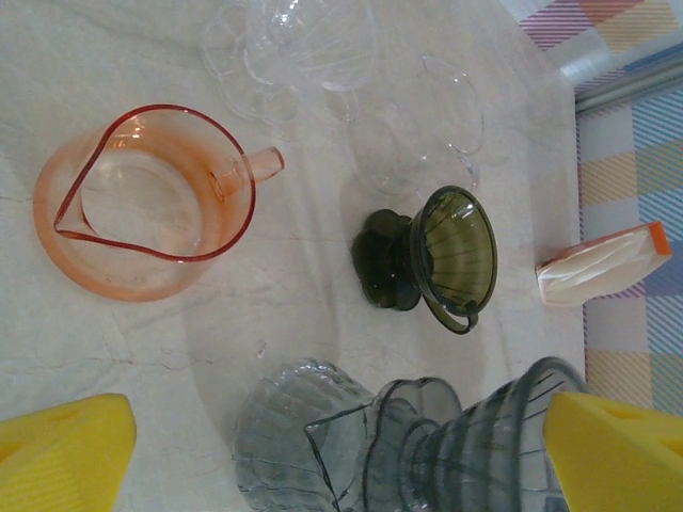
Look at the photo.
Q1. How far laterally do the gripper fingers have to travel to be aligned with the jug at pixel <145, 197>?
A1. Roughly 12.0 centimeters to the left for the jug at pixel <145, 197>.

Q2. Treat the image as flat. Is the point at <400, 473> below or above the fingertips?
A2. In the image, the point at <400, 473> is below the fingertips.

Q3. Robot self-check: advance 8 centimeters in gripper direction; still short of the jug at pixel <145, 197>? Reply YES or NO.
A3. YES

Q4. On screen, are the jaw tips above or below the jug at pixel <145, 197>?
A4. The jaw tips appear below the jug at pixel <145, 197> in the picture.

